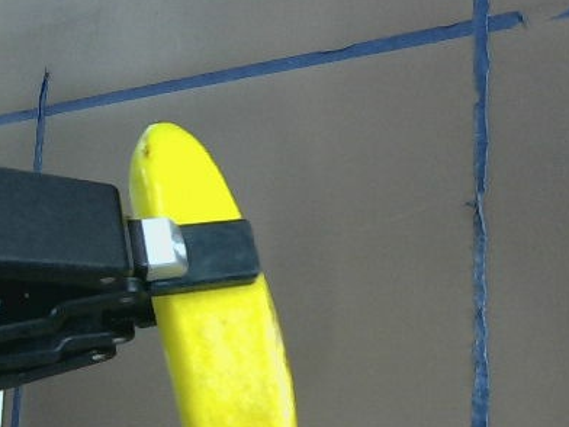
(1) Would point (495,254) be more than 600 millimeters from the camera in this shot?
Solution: No.
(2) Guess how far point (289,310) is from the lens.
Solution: 457 millimeters, roughly.
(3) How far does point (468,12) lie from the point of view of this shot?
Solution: Somewhere near 426 millimeters.
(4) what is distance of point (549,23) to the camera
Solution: Roughly 399 millimeters.
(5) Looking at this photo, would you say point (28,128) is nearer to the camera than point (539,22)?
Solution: No.
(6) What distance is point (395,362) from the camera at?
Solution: Close to 413 millimeters.
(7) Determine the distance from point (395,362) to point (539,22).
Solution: It's about 221 millimeters.
